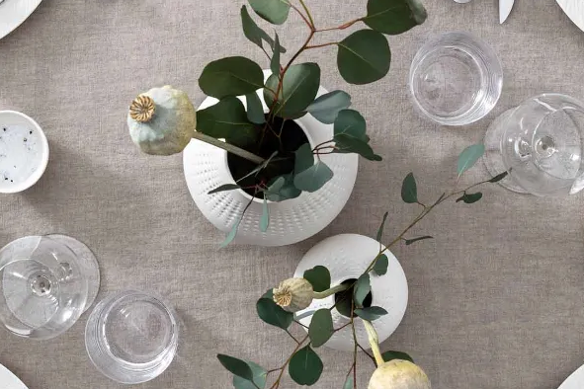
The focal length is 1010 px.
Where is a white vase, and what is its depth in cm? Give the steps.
Pixel: (280, 212)
Edge pixels: (187, 189), (350, 193)
Size in pixels = √((350 − 187)² + (193 − 189)²) = 163 px
True size ≈ 14.1 cm
Depth = focal length × true size / size in pixels = 1010 × 14.1 / 163 = 87.4 cm
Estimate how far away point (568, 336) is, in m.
1.00
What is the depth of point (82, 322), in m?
1.00
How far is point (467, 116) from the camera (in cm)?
97.3
